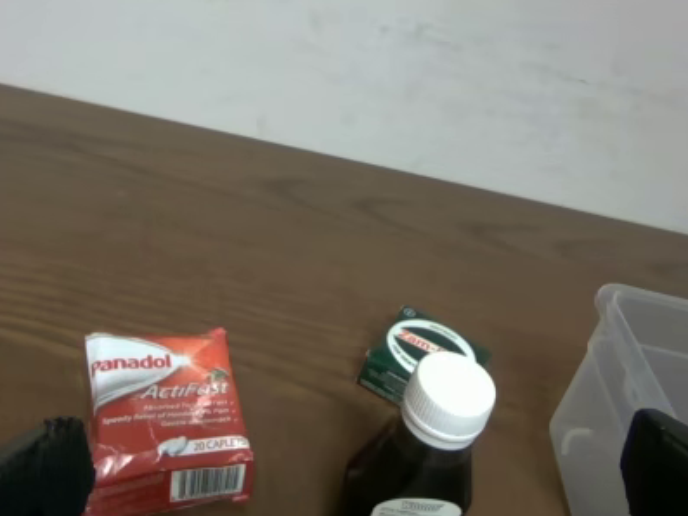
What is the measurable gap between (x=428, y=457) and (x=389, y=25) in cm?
44.7

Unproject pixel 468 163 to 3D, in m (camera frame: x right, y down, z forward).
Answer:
(0.136, -0.103, 0.613)

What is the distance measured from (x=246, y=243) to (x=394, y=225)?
145mm

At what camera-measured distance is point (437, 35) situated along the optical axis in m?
0.541

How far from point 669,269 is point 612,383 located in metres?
0.349

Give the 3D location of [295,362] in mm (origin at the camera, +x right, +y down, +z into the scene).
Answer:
(-30, 64, 346)

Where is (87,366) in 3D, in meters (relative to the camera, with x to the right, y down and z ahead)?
(-0.119, 0.050, 0.262)

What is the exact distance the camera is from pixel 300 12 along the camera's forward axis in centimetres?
53.2

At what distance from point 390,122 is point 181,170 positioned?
0.729 ft

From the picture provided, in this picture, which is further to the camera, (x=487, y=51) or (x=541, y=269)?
(x=487, y=51)

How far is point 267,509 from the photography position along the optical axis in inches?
10.41

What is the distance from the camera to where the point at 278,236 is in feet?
1.496

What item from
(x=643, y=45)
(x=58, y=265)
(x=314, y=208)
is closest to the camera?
(x=58, y=265)

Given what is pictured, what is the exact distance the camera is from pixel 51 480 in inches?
3.34

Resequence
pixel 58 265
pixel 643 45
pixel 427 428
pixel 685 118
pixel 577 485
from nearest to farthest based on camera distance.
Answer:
pixel 427 428, pixel 577 485, pixel 58 265, pixel 643 45, pixel 685 118

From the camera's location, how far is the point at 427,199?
0.573 m

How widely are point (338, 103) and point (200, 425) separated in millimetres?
409

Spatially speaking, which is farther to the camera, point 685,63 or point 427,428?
point 685,63

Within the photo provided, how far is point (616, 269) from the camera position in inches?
21.47

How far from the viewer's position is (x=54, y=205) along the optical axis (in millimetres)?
422

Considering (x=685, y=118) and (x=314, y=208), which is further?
(x=685, y=118)

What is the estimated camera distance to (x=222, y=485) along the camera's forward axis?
252mm

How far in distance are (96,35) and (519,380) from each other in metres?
0.500
